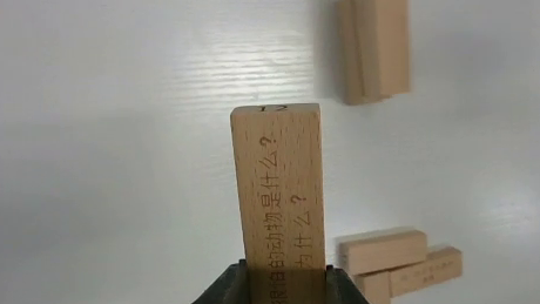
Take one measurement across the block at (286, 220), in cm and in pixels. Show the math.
True size ~ 2.4 cm
Edge pixels: (242, 223), (323, 219)
Size in the image = sqrt((323 - 242)**2 + (223 - 219)**2) = 81 px
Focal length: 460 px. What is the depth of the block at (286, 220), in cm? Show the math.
Distance from the camera = focal length * true size / size in the image = 460 * 2.4 / 81 = 13.6 cm
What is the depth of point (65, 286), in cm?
31.2
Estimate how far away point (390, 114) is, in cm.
36.9
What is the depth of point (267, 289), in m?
0.145
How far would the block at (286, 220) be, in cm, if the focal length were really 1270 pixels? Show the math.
Distance from the camera = focal length * true size / size in the image = 1270 * 2.4 / 81 = 37.6 cm
